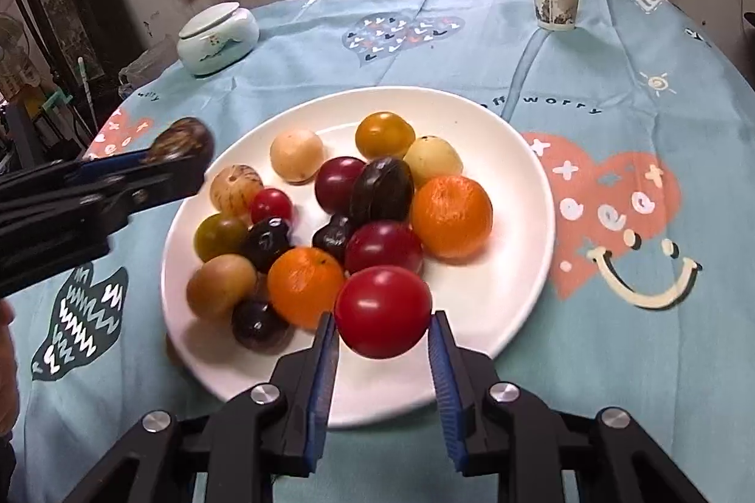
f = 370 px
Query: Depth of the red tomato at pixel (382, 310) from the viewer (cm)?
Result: Approximately 10.7cm.
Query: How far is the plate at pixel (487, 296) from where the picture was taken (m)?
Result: The camera is 0.193m from the plate at pixel (487, 296).
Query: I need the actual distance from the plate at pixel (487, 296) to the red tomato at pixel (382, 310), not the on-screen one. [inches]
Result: Close to 4.1in.
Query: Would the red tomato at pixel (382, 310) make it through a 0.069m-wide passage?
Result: yes
